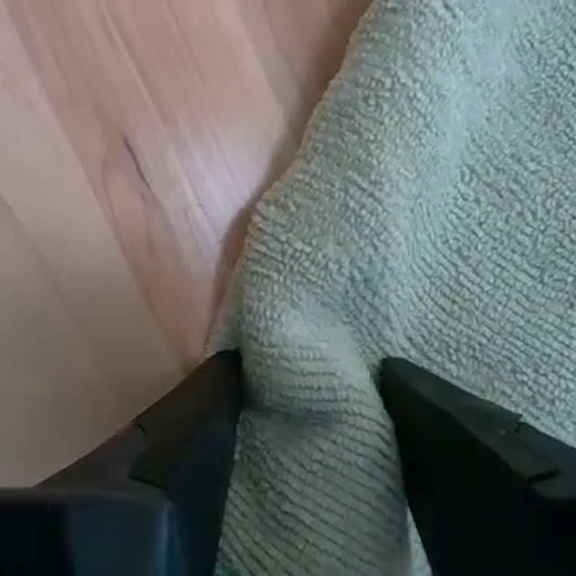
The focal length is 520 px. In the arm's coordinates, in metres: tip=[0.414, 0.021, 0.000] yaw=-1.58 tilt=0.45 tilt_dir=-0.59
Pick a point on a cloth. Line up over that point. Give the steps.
Cloth: pixel (508, 231)
Going straight down, the gripper lands at: (311, 378)
Gap right in the image ≈ 0.040 m
Gap up in the image ≈ 0.030 m
Image right, in the arm's axes = (cos(yaw), sin(yaw)) = (cos(-1.58), sin(-1.58)) = (-0.009, -1.000)
Image up, in the arm's axes = (-sin(yaw), cos(yaw)) = (1.000, -0.009)
Move = gap right · image right + gap up · image up = 0.040 · (-0.009, -1.000) + 0.030 · (1.000, -0.009) = (0.030, -0.040) m
New position = tip + move = (0.414, 0.021) + (0.030, -0.040) = (0.444, -0.019) m
Length of the move = √(0.030² + (-0.040)²) = 0.050 m
Lined up to begin with (within 0.02 m)? 0.050 ≥ 0.02, so no
